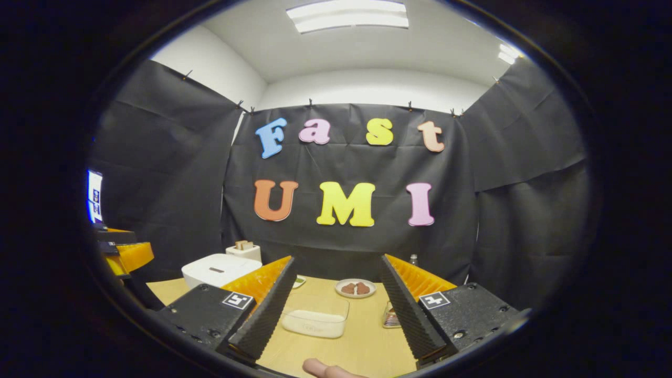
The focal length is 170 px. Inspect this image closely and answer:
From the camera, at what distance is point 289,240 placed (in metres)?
1.015

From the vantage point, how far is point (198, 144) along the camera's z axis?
0.906 m

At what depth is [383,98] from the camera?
1641mm

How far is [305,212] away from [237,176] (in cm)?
58.8

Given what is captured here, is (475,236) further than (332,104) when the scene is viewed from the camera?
No

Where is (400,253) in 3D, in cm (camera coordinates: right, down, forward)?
(38.6, 42.6, 91.9)

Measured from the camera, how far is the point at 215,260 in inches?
17.72

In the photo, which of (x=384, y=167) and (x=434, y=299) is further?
(x=384, y=167)

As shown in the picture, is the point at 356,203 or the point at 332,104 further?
the point at 332,104

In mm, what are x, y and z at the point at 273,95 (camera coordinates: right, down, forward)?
(-953, -1622, 1967)

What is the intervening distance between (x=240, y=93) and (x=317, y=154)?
1.799 meters

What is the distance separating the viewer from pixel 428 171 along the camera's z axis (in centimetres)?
100.7

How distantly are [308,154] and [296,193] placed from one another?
0.328 meters

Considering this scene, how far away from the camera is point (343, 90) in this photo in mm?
1772

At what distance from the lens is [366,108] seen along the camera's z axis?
3.924 ft

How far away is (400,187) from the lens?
1026 mm

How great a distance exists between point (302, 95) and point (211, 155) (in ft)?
4.978

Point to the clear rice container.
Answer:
(314, 322)
